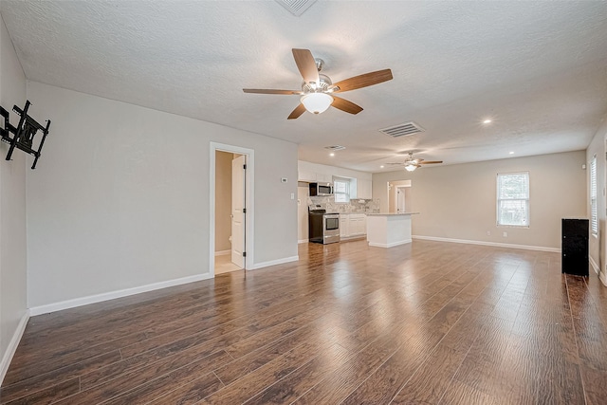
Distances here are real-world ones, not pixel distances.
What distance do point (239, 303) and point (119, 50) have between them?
2735mm

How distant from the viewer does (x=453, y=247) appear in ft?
22.7

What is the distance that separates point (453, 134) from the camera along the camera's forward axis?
4598 millimetres

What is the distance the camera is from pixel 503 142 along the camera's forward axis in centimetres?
520

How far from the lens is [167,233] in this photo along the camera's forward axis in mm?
3578

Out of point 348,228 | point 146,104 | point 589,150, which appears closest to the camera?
point 146,104

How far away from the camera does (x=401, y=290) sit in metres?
3.39

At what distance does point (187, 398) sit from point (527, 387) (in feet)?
6.87

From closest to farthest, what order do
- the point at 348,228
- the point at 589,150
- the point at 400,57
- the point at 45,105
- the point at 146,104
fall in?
the point at 400,57, the point at 45,105, the point at 146,104, the point at 589,150, the point at 348,228

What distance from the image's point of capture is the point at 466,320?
2529 mm

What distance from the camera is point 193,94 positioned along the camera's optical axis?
302 centimetres

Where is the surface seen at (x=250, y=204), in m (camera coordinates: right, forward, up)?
(-0.94, 4.54, -0.03)

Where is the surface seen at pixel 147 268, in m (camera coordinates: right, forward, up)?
(-2.08, 3.40, -0.89)

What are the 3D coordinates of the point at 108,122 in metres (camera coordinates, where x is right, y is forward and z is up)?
(-2.39, 3.12, 0.97)

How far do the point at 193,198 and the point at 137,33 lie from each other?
2280 millimetres

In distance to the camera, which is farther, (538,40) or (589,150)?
(589,150)

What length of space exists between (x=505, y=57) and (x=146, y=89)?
3.62 metres

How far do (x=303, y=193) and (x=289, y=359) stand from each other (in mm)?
6277

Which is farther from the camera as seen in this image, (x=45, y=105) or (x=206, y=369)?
(x=45, y=105)

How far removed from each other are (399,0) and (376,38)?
0.36 metres

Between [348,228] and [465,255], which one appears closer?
[465,255]

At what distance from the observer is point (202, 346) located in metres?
2.08

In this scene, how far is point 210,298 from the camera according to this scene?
315 cm
